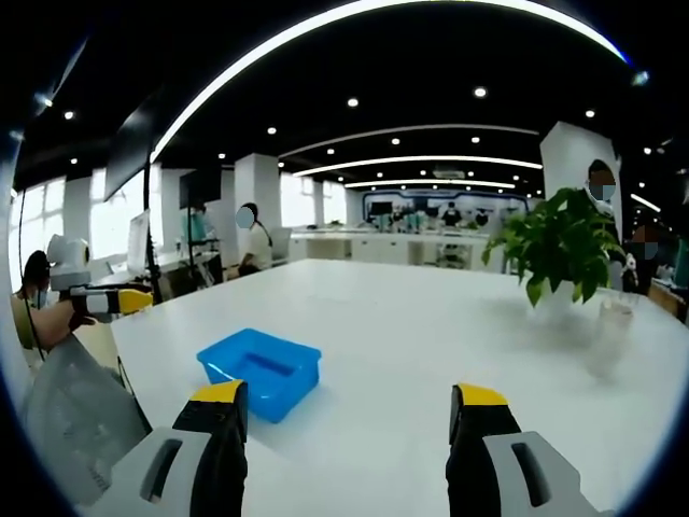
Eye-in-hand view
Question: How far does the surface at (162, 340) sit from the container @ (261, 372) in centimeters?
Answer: 30.4

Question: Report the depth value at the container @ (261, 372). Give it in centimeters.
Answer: 33.1

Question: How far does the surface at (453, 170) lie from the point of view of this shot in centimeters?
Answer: 445.6

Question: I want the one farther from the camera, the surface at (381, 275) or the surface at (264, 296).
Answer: surface at (381, 275)

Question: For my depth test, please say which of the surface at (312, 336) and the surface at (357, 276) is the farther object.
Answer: surface at (357, 276)

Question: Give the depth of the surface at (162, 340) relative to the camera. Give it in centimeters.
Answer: 39.0

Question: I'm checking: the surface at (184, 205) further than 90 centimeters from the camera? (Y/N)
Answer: Y.

